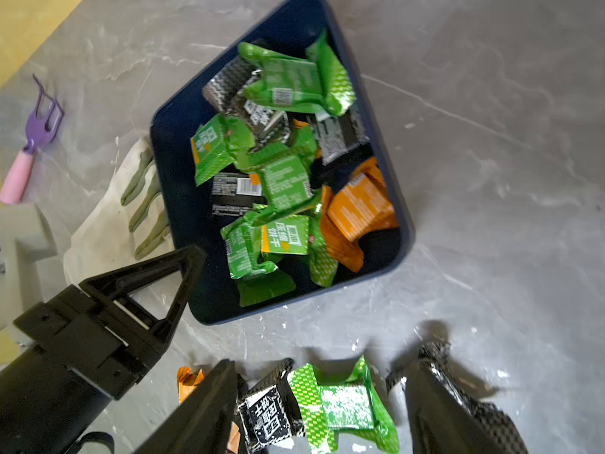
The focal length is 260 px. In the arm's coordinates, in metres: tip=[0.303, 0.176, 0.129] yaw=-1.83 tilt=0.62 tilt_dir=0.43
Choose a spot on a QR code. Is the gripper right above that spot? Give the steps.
QR code: pixel (282, 98)
Going straight down, the gripper lands at: (378, 294)
Gap right in the image: about -0.061 m
Gap up in the image: about 0.140 m
Image right, in the arm's axes = (cos(yaw), sin(yaw)) = (cos(-1.83), sin(-1.83)) = (-0.256, -0.967)
Image up, in the arm's axes = (-sin(yaw), cos(yaw)) = (0.967, -0.256)
Move = gap right * image right + gap up * image up = -0.061 * (-0.256, -0.967) + 0.140 * (0.967, -0.256) = (0.151, 0.023) m
New position = tip + move = (0.303, 0.176) + (0.151, 0.023) = (0.454, 0.199) m
Length of the move = sqrt(0.151^2 + 0.023^2) = 0.153 m
Lined up (within 0.02 m)? 0.153 >= 0.02, so no
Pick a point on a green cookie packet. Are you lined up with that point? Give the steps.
Green cookie packet: pixel (224, 137)
Going straight down, the gripper lands at: (378, 294)
Gap right in the image: about -0.132 m
Gap up in the image: about 0.127 m
Image right, in the arm's axes = (cos(yaw), sin(yaw)) = (cos(-1.83), sin(-1.83)) = (-0.256, -0.967)
Image up, in the arm's axes = (-sin(yaw), cos(yaw)) = (0.967, -0.256)
Move = gap right * image right + gap up * image up = -0.132 * (-0.256, -0.967) + 0.127 * (0.967, -0.256) = (0.157, 0.095) m
New position = tip + move = (0.303, 0.176) + (0.157, 0.095) = (0.460, 0.271) m
Length of the move = sqrt(0.157^2 + 0.095^2) = 0.184 m
Lined up (within 0.02 m)? 0.184 >= 0.02, so no
